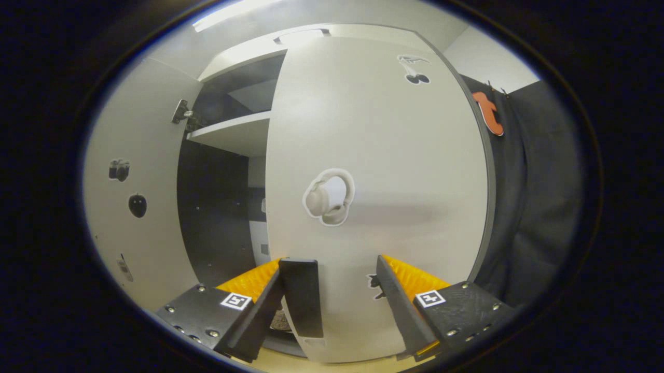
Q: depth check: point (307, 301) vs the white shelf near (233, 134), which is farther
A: The white shelf near (233, 134), I'd say.
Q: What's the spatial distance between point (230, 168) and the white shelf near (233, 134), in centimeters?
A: That's roughly 16.2 cm.
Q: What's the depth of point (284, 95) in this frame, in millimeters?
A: Around 147 mm.
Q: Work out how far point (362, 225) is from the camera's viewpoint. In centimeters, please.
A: Estimated at 14.3 cm.
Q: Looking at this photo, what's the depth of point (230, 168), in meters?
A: It's roughly 0.390 m from the lens.
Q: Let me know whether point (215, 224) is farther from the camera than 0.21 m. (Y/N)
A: Y
